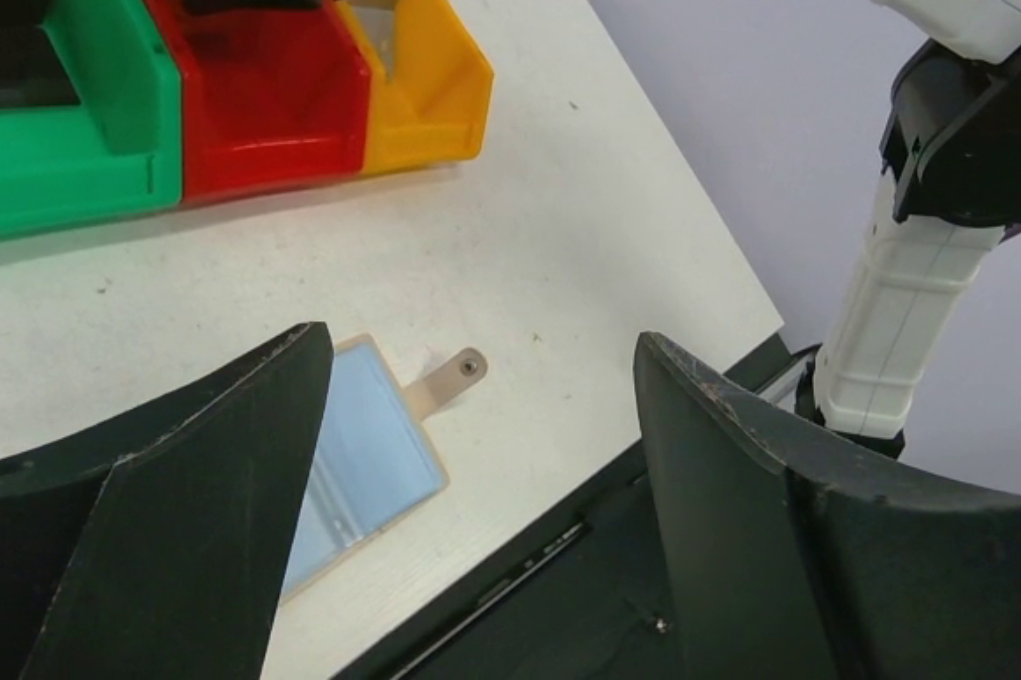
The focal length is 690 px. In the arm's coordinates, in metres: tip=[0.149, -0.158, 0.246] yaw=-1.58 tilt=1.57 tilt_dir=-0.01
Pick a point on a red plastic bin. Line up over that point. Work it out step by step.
Red plastic bin: at (273, 78)
Going straight down, the gripper lands at: (147, 568)
Error right in the image ≈ -0.024 m, after correcting for the viewing angle (in raw pixels, the point is right of the landing spot)
Error up in the image ≈ 0.303 m
Image right, in the arm's axes = (cos(yaw), sin(yaw)) = (cos(-1.58), sin(-1.58)) = (-0.009, -1.000)
Image up, in the arm's axes = (-sin(yaw), cos(yaw)) = (1.000, -0.009)
Move = error right · image right + error up · image up = -0.024 · (-0.009, -1.000) + 0.303 · (1.000, -0.009) = (0.303, 0.021) m
Goal = tip + move = (0.149, -0.158) + (0.303, 0.021) = (0.452, -0.137) m
Length of the move = √(0.303² + 0.021²) = 0.304 m
Lined up before the move (within 0.02 m)? 0.304 ≥ 0.02, so no
